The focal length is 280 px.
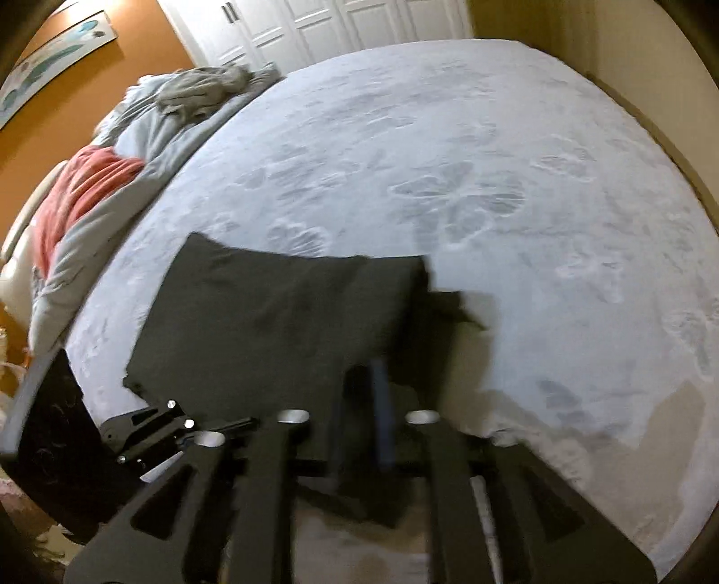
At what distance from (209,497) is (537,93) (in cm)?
65.2

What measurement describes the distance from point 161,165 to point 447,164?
2.916 ft

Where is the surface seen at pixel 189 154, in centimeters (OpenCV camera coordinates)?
(-57.9, -47.0, 72.5)

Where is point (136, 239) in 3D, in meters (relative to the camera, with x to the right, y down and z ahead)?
(-0.542, -0.130, 0.503)

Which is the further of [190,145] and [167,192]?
[190,145]

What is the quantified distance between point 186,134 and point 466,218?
113.1cm

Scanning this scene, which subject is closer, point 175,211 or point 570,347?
point 570,347

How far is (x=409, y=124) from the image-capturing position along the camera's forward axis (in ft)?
1.192

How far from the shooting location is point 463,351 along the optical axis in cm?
17.1

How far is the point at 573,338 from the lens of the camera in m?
0.147

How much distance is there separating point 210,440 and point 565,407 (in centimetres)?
18.5

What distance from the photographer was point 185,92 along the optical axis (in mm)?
823

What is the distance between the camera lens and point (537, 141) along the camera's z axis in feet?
0.873

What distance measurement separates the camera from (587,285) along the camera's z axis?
16.1cm

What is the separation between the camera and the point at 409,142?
0.331 meters

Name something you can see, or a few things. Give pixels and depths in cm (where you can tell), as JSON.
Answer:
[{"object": "patterned cover", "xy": [494, 202], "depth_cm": 23.1}, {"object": "pants", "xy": [279, 324]}]

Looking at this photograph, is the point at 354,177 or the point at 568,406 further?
the point at 354,177

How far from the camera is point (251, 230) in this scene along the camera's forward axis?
0.325 metres
